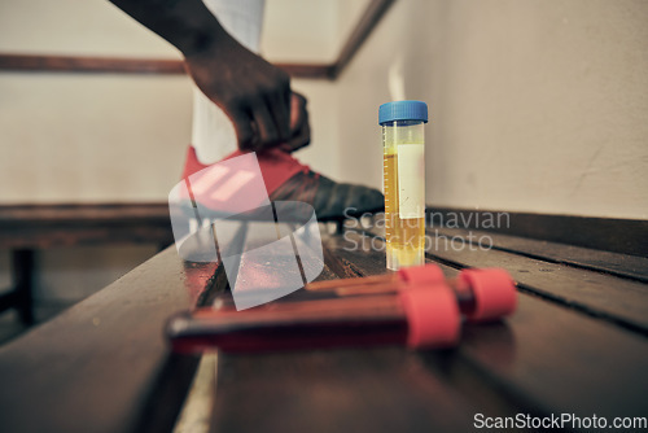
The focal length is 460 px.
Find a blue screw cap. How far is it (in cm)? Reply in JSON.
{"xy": [403, 112], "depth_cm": 32.2}
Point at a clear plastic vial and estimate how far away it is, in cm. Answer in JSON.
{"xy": [403, 180], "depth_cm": 33.3}
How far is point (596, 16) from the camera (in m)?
0.428
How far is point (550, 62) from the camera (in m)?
0.490
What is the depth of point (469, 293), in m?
0.231
